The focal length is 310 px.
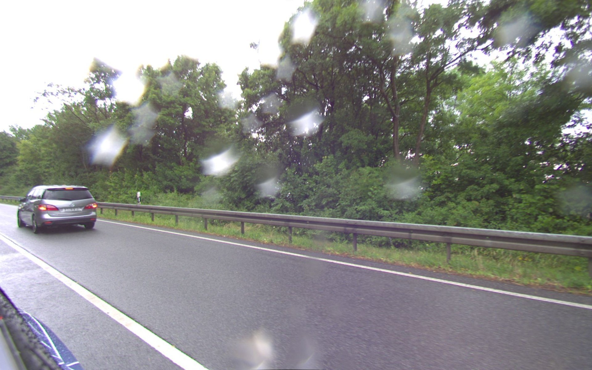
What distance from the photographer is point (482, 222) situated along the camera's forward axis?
7.29 metres

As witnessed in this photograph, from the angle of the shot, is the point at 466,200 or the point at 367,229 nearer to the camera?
the point at 367,229

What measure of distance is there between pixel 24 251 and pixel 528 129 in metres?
12.9

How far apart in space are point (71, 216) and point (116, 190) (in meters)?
14.0

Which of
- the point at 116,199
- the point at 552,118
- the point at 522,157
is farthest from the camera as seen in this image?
the point at 116,199

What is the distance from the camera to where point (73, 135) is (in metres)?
29.0

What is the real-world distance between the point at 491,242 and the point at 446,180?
12.9ft

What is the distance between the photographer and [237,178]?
13.7 metres

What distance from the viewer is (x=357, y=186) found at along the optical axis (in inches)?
352

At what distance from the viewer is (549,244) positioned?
15.8ft

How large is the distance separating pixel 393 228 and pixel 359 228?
0.76m

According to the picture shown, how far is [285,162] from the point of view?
12.5 m

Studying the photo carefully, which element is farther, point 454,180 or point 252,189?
point 252,189

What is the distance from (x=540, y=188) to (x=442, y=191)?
2.29m

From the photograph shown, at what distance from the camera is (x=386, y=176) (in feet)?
32.8

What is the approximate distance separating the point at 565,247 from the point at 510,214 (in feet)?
11.0

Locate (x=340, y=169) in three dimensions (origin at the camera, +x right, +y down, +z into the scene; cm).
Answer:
(176, -52, 1099)

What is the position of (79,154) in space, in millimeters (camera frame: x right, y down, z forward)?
(-20262, -2770, 29454)

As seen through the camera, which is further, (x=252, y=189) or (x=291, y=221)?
(x=252, y=189)

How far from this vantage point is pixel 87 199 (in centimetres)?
995

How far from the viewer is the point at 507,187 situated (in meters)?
8.11

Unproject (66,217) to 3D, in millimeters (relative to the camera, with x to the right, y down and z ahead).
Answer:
(-6806, 979, 9317)

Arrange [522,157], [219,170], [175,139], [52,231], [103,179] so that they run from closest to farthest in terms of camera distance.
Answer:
[522,157], [52,231], [219,170], [175,139], [103,179]
